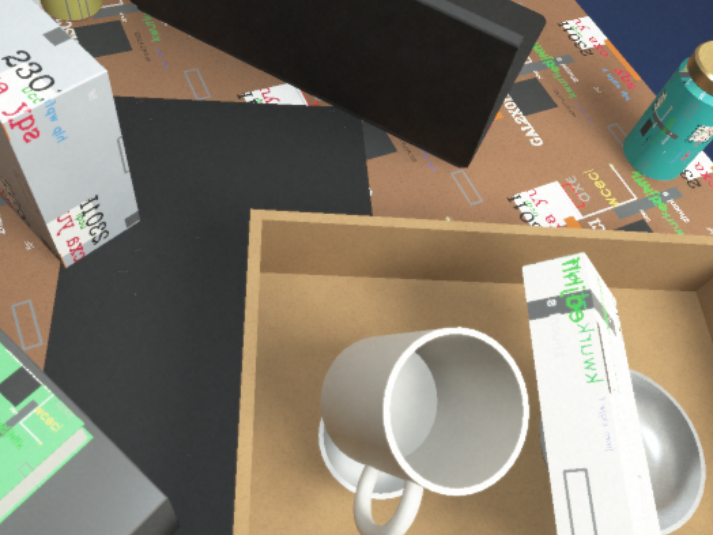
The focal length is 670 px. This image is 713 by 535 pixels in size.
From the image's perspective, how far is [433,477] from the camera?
364 mm

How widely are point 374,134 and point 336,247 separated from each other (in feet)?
0.53

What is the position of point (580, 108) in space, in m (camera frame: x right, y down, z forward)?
(0.221, -0.157, 0.653)

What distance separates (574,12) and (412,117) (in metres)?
0.32

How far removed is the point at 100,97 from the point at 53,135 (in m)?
0.03

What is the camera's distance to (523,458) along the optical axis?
46.3 centimetres

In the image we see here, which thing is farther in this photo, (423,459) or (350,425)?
(423,459)

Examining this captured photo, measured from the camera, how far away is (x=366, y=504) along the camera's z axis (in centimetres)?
38.2

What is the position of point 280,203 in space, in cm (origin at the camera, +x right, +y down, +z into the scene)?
(-6.1, -5.2, 54.1)

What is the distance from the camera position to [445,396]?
0.43 metres

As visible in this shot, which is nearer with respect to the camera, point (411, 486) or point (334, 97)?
point (411, 486)

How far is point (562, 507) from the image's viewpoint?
35.1cm

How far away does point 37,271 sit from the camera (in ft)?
1.57

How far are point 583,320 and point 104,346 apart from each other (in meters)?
0.32

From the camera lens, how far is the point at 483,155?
1.975 feet

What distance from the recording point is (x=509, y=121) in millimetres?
629

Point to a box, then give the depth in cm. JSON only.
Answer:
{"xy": [591, 425], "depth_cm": 35.8}

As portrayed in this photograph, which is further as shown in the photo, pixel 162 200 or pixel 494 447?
pixel 162 200

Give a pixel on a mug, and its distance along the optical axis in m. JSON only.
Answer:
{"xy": [432, 417], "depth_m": 0.437}

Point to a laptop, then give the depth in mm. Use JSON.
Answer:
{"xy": [342, 25], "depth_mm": 451}
